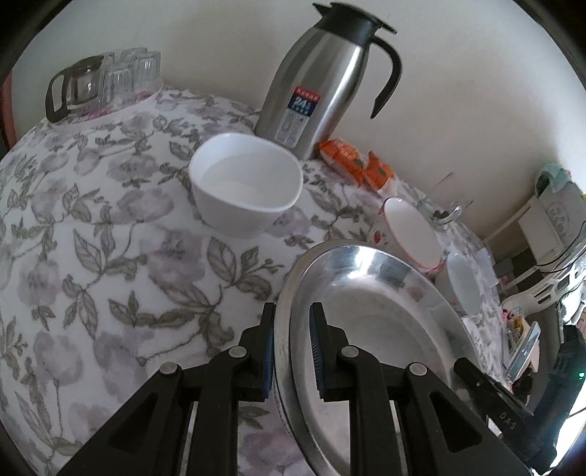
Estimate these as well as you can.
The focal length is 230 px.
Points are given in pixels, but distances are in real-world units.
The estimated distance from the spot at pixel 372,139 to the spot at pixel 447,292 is 0.374 metres.
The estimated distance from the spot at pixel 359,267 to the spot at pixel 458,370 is 0.156 metres.
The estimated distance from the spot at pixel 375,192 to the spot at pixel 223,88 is 0.391 metres.
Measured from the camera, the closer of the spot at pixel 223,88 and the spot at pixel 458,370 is the spot at pixel 458,370.
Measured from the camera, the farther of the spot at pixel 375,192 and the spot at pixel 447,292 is the spot at pixel 375,192.
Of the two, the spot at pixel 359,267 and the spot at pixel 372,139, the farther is the spot at pixel 372,139.
